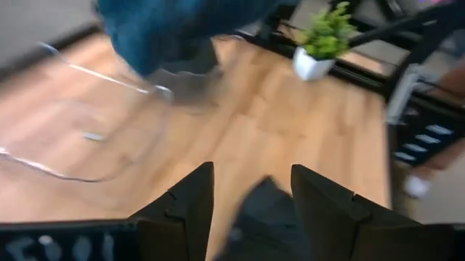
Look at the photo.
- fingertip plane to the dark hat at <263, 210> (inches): 7.1
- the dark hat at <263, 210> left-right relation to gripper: right
